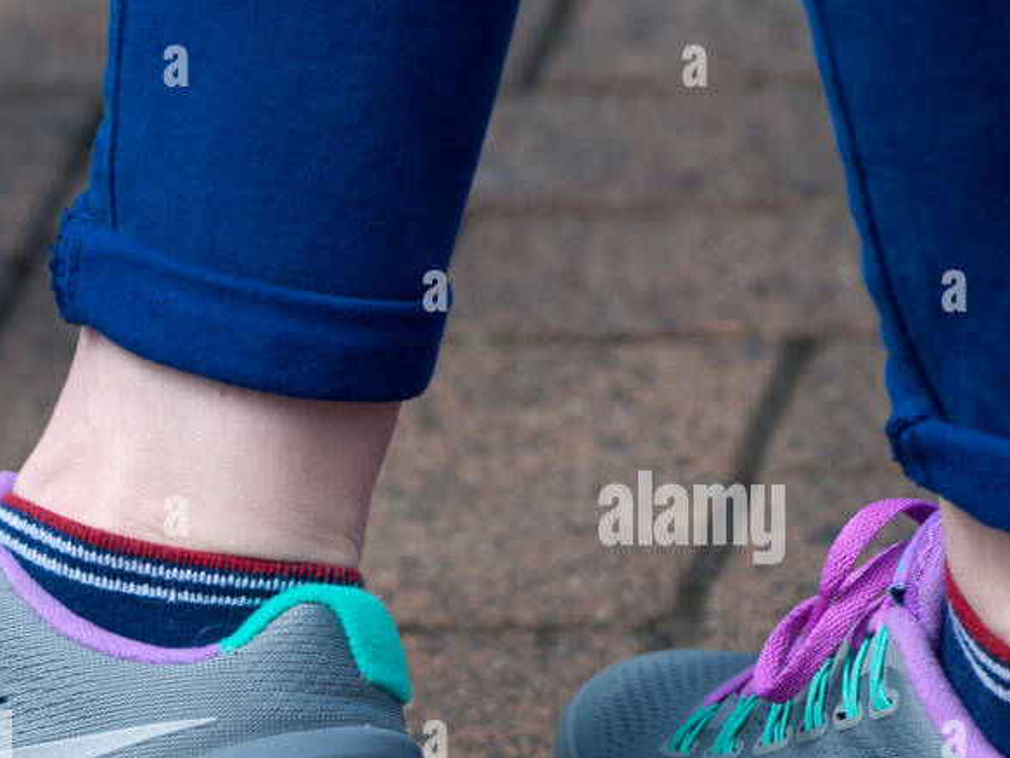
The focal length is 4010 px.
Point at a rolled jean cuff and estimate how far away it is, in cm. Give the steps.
Location: (241, 321)
Endpoints: (52, 270), (429, 369)
Apparent size = sqrt((429 - 52)^2 + (369 - 270)^2) = 390 px
Actual size: about 8.5 cm
Distance from the camera = focal length * actual size / apparent size = 4010 * 8.5 / 390 = 87.4 cm
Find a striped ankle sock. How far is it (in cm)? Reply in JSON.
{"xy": [146, 578], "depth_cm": 89.2}
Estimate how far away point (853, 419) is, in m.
1.203
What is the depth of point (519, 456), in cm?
121.1
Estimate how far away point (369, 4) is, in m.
0.841
